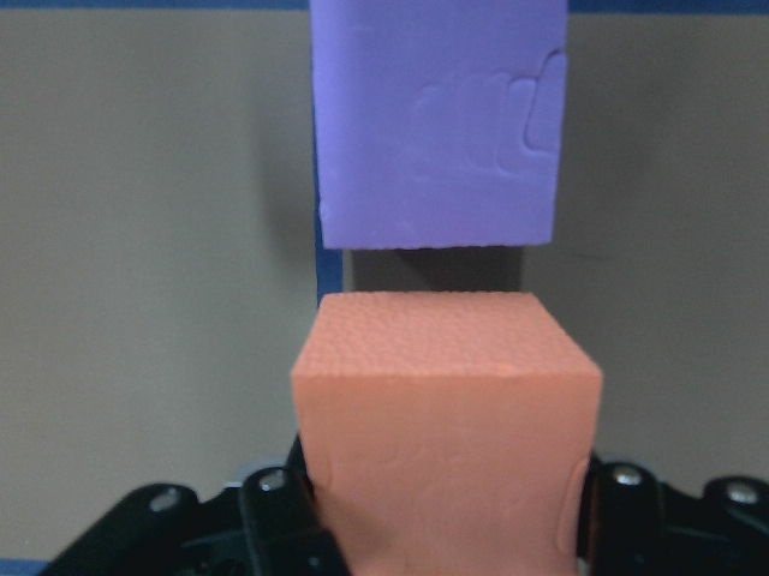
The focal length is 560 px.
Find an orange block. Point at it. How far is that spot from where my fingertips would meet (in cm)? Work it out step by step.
Where the fingertips would meet: pixel (434, 422), depth ~ 15.9 cm
Orange block: pixel (447, 405), depth ~ 10.4 cm
Forward = object depth - fingertip depth = 10.4 - 15.9 = -5.5 cm
Right of the fingertips ~ -0.2 cm
Down from the fingertips ~ -1.7 cm
Total distance = sqrt(forward**2 + right**2 + down**2) = sqrt((-5.5)**2 + (-0.2)**2 + (-1.7)**2) = 5.8 cm
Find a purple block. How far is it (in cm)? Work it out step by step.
Pixel: (439, 93)
Edges: (316, 124), (560, 124)
Span in the image = 560 - 316 = 244 px
Real span ~ 5.8 cm
Distance from the camera = focal length * real span / span in the image = 560 * 5.8 / 244 = 13.3 cm
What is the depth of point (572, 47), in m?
0.18
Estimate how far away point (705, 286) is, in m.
0.21
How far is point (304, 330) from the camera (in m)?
0.22
